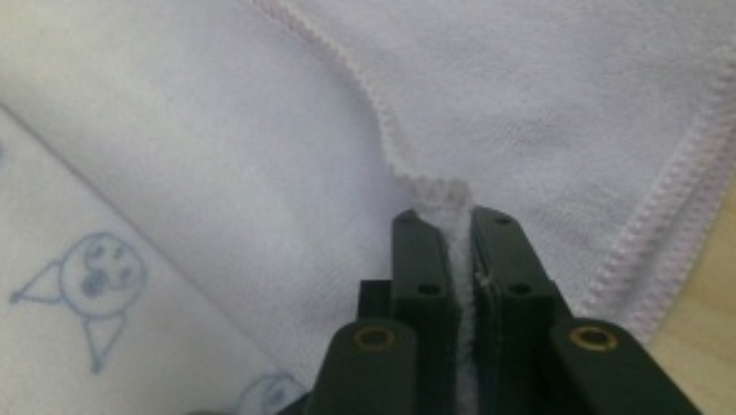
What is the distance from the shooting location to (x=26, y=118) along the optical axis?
0.467 feet

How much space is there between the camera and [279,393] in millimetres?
97

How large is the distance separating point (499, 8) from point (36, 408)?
131 mm

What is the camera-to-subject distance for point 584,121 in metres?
0.11

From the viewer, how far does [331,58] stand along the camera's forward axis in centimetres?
13.8

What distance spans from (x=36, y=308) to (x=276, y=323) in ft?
0.16

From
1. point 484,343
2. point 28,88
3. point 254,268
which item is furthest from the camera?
point 28,88

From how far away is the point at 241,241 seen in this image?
0.11m

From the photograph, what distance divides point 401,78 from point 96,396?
0.09 m

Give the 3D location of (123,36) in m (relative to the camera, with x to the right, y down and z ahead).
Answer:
(-0.067, -0.047, 0.155)

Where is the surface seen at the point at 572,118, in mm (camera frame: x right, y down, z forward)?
(44, -19, 114)

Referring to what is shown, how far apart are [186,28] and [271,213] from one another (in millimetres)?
73

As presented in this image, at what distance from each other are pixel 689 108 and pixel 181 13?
5.26 inches

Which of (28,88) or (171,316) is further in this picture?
(28,88)

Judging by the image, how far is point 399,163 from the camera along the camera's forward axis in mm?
111

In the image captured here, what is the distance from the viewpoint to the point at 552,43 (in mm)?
126

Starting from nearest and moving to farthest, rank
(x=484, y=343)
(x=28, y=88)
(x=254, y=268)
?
(x=484, y=343)
(x=254, y=268)
(x=28, y=88)

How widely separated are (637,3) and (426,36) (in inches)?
1.96

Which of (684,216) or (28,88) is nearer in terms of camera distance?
(684,216)

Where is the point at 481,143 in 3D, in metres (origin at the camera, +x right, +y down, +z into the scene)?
(0.025, -0.014, 0.116)

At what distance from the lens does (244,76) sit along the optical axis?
0.14 m

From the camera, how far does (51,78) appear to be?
147 mm
